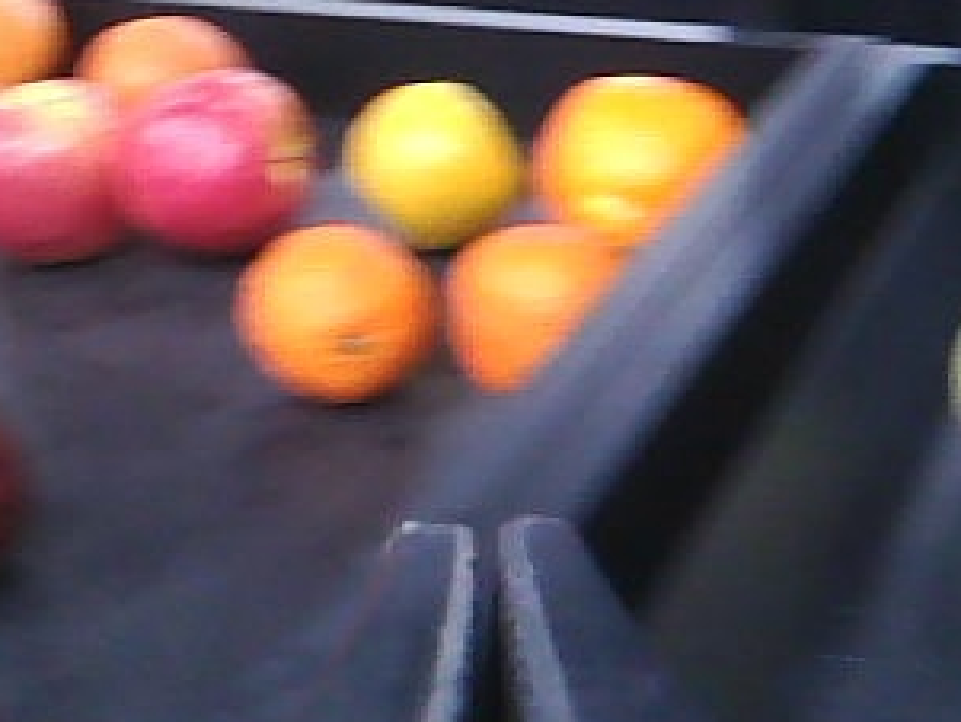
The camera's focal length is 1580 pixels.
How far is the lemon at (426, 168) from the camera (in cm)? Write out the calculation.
Physical span ~ 8.0 cm
Endpoints: (379, 216), (492, 103)
Apparent span = sqrt((492 - 379)**2 + (216 - 103)**2) = 160 px
Distance = focal length * physical span / apparent span = 1580 * 8.0 / 160 = 79.0 cm
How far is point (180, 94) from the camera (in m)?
0.796
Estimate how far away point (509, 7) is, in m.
1.030
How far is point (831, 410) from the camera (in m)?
0.635
